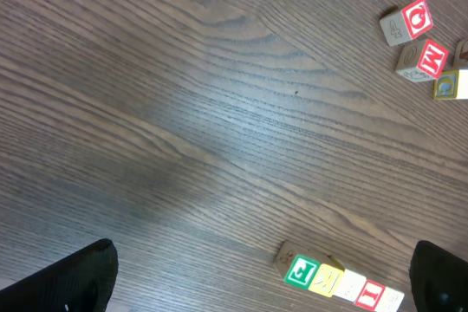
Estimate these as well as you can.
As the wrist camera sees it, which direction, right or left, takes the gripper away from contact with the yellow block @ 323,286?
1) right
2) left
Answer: 2) left
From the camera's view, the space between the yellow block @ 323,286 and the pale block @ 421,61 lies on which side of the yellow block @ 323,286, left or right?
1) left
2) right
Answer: 2) right
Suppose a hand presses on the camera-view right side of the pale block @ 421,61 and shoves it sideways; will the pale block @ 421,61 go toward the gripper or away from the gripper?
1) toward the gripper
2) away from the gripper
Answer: 1) toward the gripper
